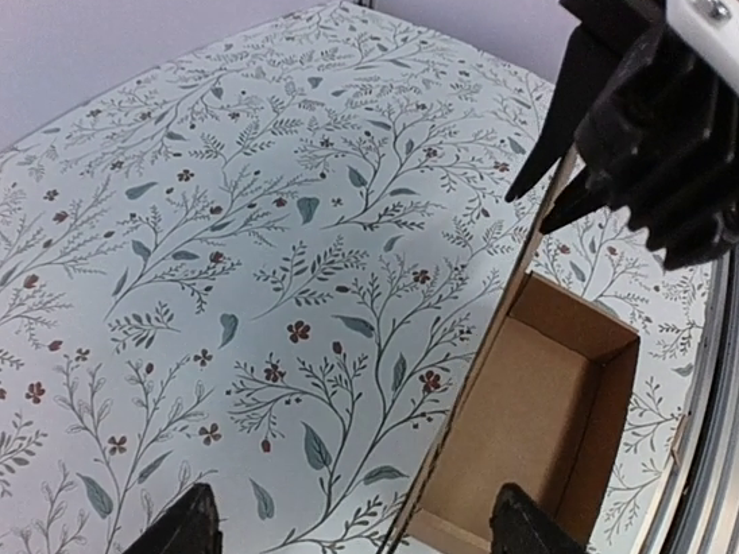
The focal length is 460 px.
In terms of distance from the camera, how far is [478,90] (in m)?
0.555

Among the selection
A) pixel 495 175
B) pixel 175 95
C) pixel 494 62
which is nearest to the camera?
pixel 495 175

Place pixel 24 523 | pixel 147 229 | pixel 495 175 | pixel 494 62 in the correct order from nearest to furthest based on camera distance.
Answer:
pixel 24 523 → pixel 147 229 → pixel 495 175 → pixel 494 62

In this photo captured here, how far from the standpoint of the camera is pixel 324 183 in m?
0.409

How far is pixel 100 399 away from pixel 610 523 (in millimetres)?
349

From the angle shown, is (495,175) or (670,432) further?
(495,175)

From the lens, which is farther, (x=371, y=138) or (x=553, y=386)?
(x=371, y=138)

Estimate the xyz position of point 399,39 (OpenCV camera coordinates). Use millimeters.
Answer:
(48, -358, 632)

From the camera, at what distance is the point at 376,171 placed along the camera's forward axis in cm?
42.8

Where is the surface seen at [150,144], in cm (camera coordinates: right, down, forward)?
(-22.6, -13.7, 42.6)

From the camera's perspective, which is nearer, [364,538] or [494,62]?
[364,538]

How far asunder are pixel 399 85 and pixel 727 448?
0.524 m

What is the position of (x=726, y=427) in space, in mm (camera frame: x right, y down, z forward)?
(301, 127, 293)

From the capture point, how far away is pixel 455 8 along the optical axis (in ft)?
2.245

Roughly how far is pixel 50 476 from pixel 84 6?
492mm

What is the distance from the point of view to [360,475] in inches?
10.17

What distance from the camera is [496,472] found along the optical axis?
265mm

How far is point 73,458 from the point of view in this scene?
0.773 ft

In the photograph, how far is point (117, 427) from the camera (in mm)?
254

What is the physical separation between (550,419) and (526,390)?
0.027 m

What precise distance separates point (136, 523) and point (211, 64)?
540mm

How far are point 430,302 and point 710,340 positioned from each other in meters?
0.279

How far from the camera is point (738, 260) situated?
1.402ft
